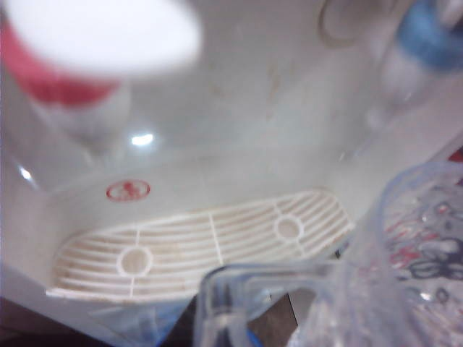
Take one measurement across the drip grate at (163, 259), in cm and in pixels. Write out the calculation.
Real span: about 22.7 cm
Edge pixels: (53, 279), (351, 225)
Span in pixels = sqrt((351 - 53)^2 + (279 - 225)^2) = 303 px
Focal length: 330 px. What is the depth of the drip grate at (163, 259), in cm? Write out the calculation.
Distance from the camera = focal length * real span / span in pixels = 330 * 22.7 / 303 = 24.7 cm
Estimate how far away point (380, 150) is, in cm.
22.3
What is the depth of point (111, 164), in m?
0.183
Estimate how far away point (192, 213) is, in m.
0.262
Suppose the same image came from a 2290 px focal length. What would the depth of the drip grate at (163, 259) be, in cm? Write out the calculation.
Distance from the camera = focal length * real span / span in pixels = 2290 * 22.7 / 303 = 171.6 cm
